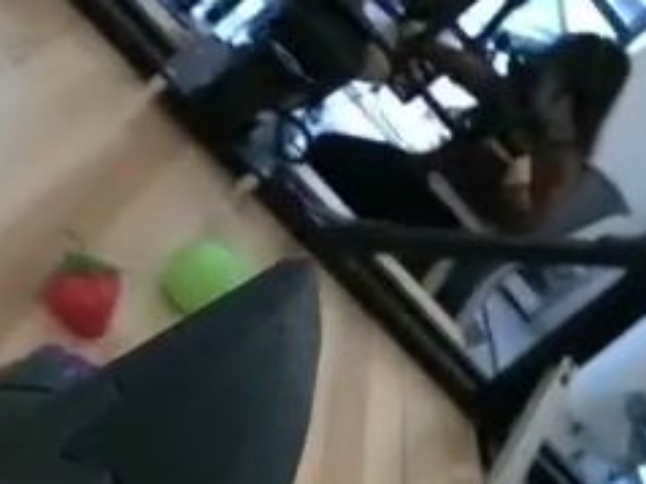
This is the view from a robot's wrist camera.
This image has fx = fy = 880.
Query: How wide must the gripper open to fit around the red strawberry at x=85, y=282 (cm)? Digits only.
Result: 3.2
Query: What is the distance between the camera and the red strawberry at x=85, y=282 (cm)? Digits only.
Result: 41.7
